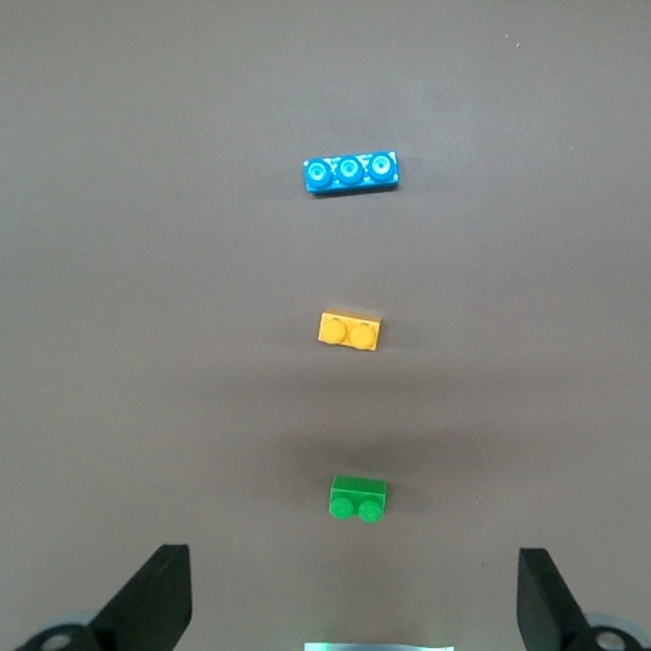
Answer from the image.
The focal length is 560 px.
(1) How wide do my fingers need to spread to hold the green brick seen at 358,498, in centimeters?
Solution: approx. 4.4 cm
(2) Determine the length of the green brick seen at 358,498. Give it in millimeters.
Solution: approx. 63 mm
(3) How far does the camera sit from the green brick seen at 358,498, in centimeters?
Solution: approx. 62.7 cm
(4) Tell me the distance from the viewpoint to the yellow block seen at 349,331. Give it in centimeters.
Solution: approx. 59.5 cm
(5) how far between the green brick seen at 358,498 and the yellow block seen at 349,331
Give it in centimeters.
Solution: approx. 19.1 cm
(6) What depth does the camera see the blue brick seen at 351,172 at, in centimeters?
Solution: approx. 55.3 cm
